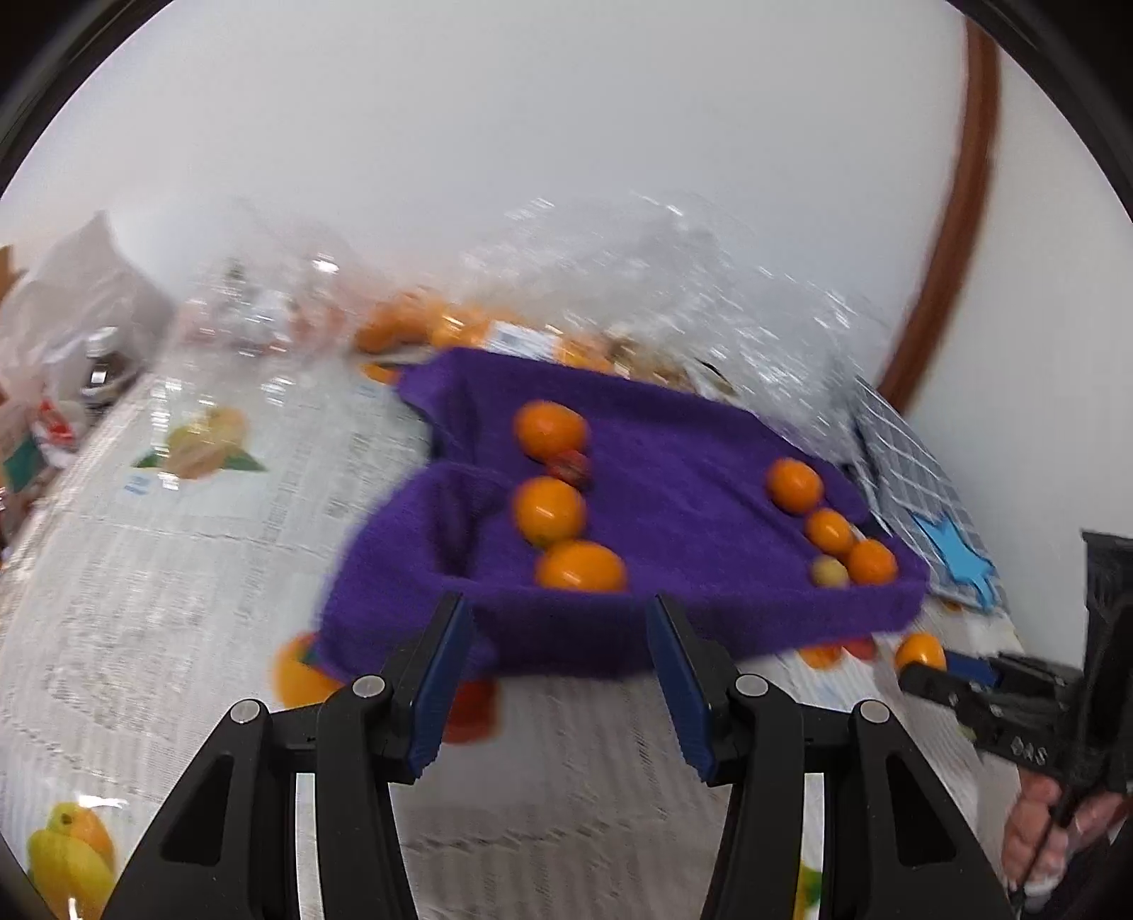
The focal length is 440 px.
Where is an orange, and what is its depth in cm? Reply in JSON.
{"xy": [549, 509], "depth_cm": 19.5}
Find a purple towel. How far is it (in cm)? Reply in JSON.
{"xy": [678, 499], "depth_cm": 27.5}
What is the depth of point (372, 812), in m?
0.045
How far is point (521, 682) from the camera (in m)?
0.156
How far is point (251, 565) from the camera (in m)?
0.151
